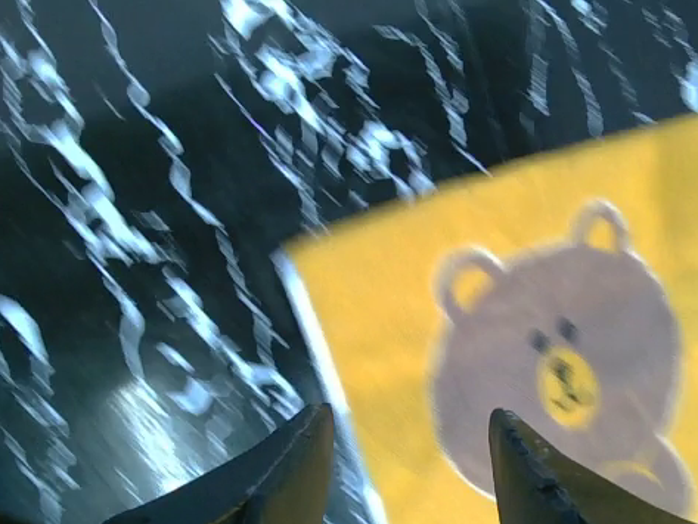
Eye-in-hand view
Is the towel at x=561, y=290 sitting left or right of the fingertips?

It's right for the towel.

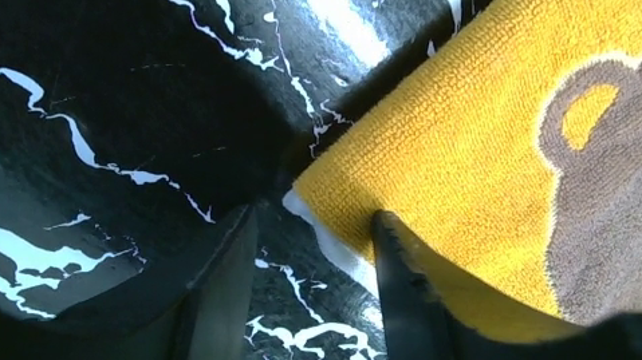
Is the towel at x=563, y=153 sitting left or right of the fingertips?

It's right for the towel.

